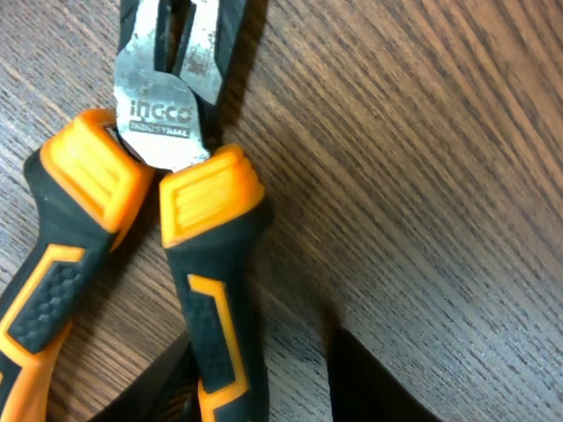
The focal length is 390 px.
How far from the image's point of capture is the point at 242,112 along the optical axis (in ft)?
0.266

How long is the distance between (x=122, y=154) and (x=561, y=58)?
0.089 meters

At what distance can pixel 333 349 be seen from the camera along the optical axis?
0.089 m

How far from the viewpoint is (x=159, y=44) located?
0.065m

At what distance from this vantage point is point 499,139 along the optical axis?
0.084 metres

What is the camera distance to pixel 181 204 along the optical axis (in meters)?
0.068

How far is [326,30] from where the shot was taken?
0.254 ft

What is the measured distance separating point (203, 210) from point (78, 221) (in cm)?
2.2

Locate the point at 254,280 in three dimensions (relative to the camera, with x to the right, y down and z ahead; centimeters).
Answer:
(-0.7, 1.7, 9.2)

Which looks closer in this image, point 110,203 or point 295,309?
point 110,203

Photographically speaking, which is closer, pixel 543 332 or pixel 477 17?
pixel 477 17

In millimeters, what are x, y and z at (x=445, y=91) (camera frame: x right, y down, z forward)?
(34, -25, 81)

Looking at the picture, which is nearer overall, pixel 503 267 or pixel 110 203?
pixel 110 203

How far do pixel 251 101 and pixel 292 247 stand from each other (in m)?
0.034

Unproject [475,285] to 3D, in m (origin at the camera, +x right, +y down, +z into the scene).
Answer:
(0.047, 0.018, 0.094)

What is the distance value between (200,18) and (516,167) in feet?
0.239

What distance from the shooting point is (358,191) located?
0.284 ft

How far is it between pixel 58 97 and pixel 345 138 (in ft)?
0.202

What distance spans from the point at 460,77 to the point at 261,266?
0.059 m

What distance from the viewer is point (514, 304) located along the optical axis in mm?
96

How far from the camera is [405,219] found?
0.089m
